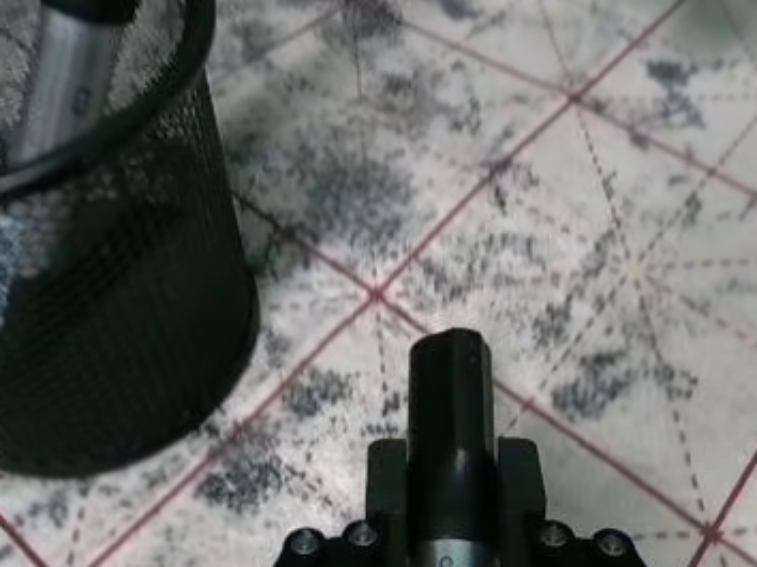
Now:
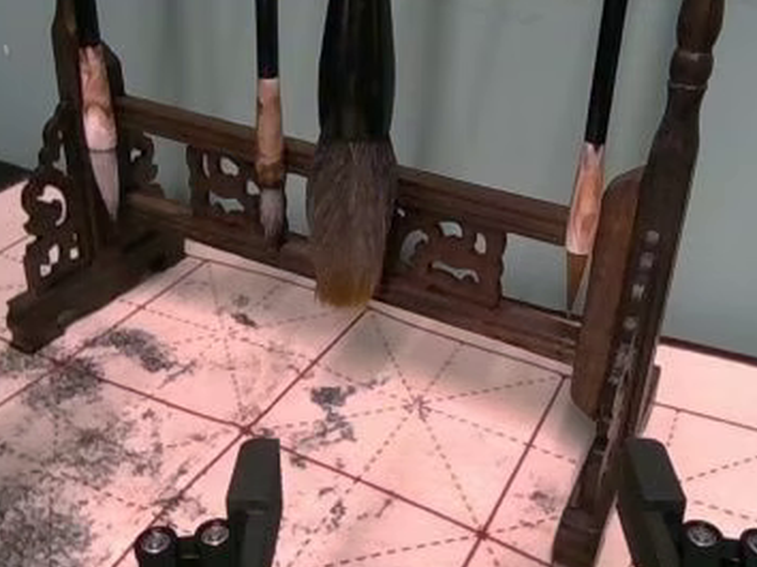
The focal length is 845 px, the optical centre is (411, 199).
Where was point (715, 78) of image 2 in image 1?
out of view
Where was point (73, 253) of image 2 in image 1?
out of view
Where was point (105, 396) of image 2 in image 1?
[407, 41]
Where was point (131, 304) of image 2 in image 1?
out of view
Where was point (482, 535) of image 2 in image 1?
out of view
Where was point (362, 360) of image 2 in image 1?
[705, 36]
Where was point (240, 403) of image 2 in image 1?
[564, 67]
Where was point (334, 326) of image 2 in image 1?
out of view
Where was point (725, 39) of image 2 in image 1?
out of view
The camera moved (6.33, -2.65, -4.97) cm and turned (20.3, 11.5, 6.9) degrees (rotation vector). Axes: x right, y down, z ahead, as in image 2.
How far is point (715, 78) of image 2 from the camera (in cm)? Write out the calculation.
In image 1: out of view, so can't triangulate
Depth ≈ 35.1 cm
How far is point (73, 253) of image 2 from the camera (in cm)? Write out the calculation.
In image 1: out of view, so can't triangulate
Depth ≈ 38.8 cm
